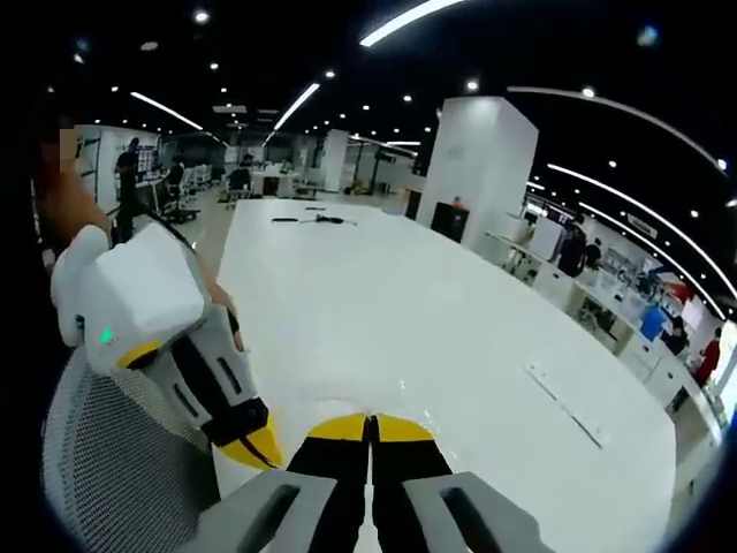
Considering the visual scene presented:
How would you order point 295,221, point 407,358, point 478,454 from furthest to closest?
1. point 295,221
2. point 407,358
3. point 478,454

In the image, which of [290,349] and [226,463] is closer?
[226,463]

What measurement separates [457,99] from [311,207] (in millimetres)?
2775

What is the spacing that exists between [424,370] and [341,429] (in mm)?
336

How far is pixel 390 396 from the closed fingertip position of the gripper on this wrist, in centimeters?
22.7

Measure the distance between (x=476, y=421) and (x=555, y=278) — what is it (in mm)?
2239

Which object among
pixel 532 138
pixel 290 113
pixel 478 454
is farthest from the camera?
pixel 290 113

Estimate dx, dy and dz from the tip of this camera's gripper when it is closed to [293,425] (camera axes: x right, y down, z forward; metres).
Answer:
(-0.103, 0.103, 0.132)

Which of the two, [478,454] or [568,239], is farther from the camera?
[568,239]

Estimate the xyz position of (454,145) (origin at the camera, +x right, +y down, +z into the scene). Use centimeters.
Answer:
(111.4, -194.0, 255.3)

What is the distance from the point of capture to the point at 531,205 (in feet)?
14.04

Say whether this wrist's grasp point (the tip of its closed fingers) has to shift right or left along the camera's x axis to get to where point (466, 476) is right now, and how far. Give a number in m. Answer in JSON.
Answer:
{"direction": "right", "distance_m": 0.018}

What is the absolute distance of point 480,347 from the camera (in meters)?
0.49

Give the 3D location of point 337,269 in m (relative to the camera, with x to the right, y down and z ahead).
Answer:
(-0.083, -0.077, 0.680)

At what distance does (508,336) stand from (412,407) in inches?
15.04

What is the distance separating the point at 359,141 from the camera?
5.10 meters

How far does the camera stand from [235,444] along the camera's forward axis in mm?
139

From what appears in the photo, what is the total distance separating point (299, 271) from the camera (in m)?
0.62

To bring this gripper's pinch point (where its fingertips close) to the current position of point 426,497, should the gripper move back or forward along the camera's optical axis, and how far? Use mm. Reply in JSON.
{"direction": "back", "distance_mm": 80}

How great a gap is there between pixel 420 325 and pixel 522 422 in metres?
0.29

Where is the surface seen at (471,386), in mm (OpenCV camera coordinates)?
(182, 158, 380)

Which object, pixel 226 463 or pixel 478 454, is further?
pixel 478 454

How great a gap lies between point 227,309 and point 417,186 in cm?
443.1

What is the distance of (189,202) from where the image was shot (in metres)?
3.49

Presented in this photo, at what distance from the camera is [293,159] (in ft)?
16.72

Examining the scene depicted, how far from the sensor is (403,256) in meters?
0.91

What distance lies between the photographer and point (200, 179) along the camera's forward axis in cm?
395.6
